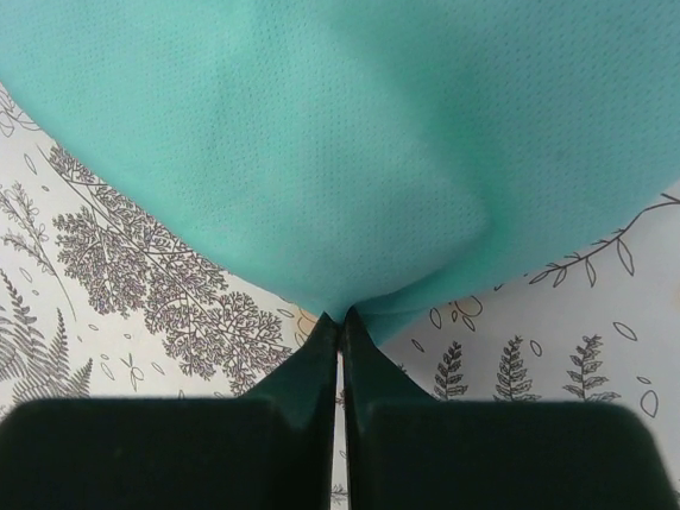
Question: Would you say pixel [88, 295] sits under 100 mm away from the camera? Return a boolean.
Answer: false

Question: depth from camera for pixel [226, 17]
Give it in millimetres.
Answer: 114 mm

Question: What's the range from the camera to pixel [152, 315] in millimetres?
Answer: 194 mm

